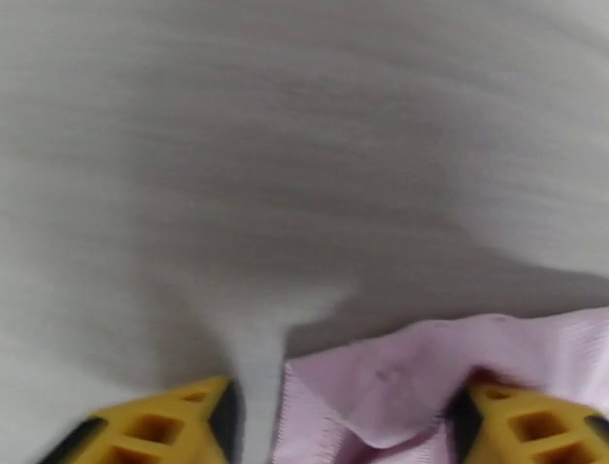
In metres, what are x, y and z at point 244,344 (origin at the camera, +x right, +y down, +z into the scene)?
(-0.014, 0.026, 0.092)

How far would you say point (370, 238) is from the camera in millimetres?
86

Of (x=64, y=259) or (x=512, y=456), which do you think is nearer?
(x=512, y=456)

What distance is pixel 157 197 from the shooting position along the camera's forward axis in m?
0.08

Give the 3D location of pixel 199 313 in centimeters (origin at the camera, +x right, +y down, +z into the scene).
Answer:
(-2.4, 1.8, 8.9)

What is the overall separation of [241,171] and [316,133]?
1.6 cm

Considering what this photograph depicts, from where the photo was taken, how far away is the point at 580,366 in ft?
0.30

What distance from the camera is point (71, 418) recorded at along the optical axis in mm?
98

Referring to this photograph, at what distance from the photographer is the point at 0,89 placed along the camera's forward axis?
6.8 centimetres

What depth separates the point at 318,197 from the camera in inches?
3.25

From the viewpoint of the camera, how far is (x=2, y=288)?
0.272 feet

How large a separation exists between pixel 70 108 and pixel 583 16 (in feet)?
0.41

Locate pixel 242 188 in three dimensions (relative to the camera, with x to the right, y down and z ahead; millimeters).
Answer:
(-12, -9, 81)

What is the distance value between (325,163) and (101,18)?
57 millimetres

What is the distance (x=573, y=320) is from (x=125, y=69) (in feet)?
0.40

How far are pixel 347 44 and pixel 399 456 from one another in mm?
99

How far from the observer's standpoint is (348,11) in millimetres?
71

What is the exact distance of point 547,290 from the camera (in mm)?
97

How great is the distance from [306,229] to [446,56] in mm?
46

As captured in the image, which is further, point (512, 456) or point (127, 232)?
point (127, 232)

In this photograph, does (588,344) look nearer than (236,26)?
No
